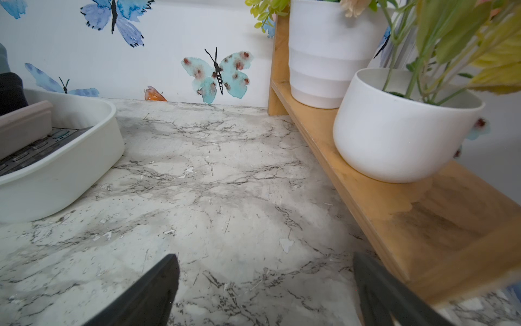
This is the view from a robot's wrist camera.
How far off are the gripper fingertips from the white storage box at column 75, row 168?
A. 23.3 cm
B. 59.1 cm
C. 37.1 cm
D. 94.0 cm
A
